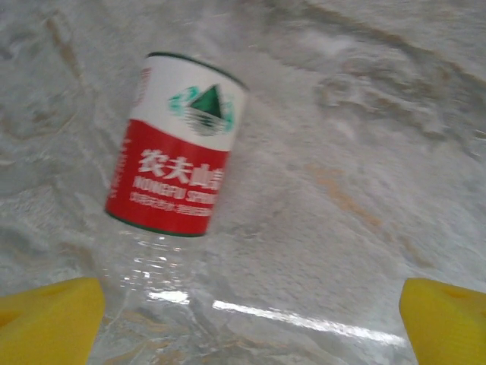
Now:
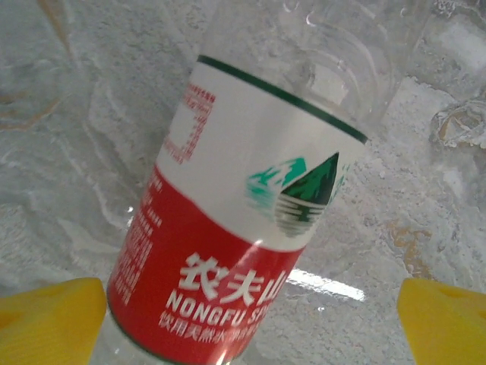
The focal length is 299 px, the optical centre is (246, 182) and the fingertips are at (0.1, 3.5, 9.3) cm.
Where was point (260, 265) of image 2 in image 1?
[186, 154]
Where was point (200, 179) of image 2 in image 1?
[146, 108]
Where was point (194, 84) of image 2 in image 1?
[143, 69]
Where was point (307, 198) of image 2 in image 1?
[204, 109]
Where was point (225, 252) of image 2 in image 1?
[162, 144]
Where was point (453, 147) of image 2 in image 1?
[336, 106]
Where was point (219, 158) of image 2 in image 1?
[154, 94]
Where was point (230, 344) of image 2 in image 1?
[176, 213]
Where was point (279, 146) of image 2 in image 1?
[182, 81]
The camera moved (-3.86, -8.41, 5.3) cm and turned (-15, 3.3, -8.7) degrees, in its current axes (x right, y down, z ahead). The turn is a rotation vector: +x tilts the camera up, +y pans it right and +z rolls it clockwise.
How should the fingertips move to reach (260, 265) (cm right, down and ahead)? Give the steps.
In image 1: (186, 154)
Lens distortion: small
Corrected for the turn = (186, 154) rotated by (15, -3.3, 8.7) degrees = (175, 59)
Disparity in y = 59 - 265 = -206 px
Pixels from centre = 59 - 182 = -123 px
Depth = (focal length * move down - pixels from centre * move ahead) / disparity = (299 * (-8.41) - (-123) * 5.3) / (-206) = (-2514.59 - (-651.9)) / (-206) = -1862.69 / (-206) = 9.0 cm
Right of the camera = (x - centre x) * depth / focal length = (260 - 246) * 9.0 / 299 = 0.4 cm
Down from the camera = (y - centre y) * depth / focal length = (265 - 182) * 9.0 / 299 = 2.5 cm
From the fingertips = (right, down, depth) - fingertips = (0.4, 2.5, 9.0) - (0.1, 3.5, 9.3) = (0.3, -1.0, -0.3) cm
Is that point where the fingertips would close? maybe
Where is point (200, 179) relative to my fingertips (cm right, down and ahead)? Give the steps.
In image 1: (146, 108)
Lens distortion: small
Corrected for the turn = (146, 108) rotated by (15, -3.3, 8.7) degrees = (134, -4)
Disparity in y = -4 - 179 = -183 px
Pixels from centre = -4 - 182 = -186 px
Depth = (focal length * move down - pixels from centre * move ahead) / disparity = (299 * (-8.41) - (-186) * 5.3) / (-183) = (-2514.59 - (-985.8)) / (-183) = -1528.79 / (-183) = 8.4 cm
Right of the camera = (x - centre x) * depth / focal length = (200 - 246) * 8.4 / 299 = -1.3 cm
Down from the camera = (y - centre y) * depth / focal length = (179 - 182) * 8.4 / 299 = -0.1 cm
From the fingertips = (right, down, depth) - fingertips = (-1.3, -0.1, 8.4) - (0.1, 3.5, 9.3) = (-1.4, -3.6, -0.9) cm
Is that point where the fingertips would close? no
